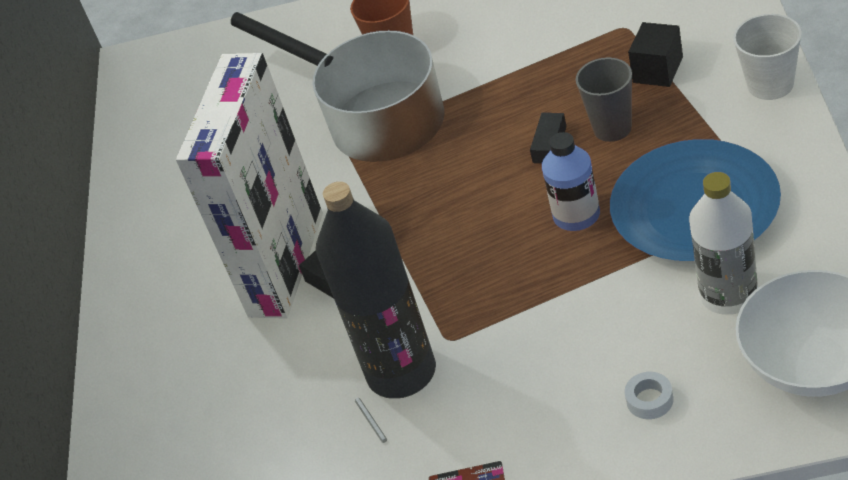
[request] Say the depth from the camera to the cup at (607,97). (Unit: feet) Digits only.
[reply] 6.5
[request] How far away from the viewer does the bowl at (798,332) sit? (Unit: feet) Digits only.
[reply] 5.8
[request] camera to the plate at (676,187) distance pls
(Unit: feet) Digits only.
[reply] 6.5
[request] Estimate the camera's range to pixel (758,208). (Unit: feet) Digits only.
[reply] 6.2
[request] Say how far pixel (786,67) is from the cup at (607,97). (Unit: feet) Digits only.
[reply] 0.8
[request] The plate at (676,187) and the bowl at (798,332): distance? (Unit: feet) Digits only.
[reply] 0.9
